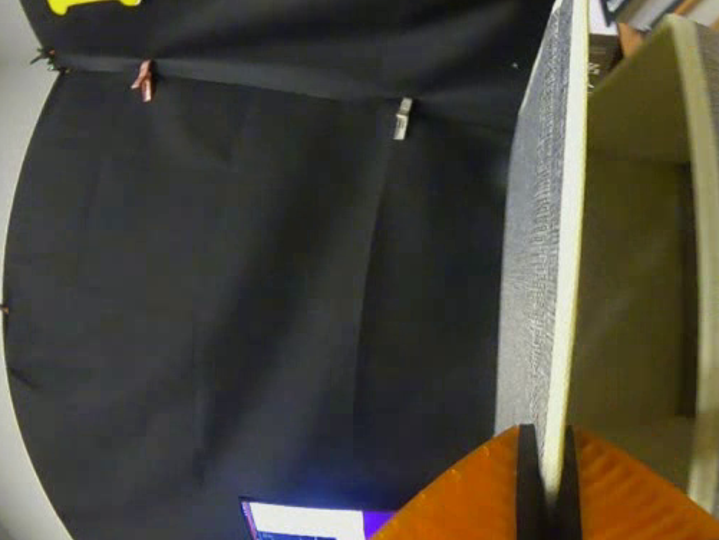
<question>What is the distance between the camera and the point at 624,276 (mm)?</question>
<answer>295 mm</answer>
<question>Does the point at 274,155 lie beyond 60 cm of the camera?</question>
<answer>Yes</answer>
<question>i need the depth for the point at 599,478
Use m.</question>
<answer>0.094 m</answer>
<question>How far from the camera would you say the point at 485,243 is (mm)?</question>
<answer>1089 mm</answer>
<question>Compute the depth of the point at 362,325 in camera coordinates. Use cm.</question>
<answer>107.7 cm</answer>
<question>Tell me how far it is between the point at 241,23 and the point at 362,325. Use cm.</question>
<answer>82.8 cm</answer>
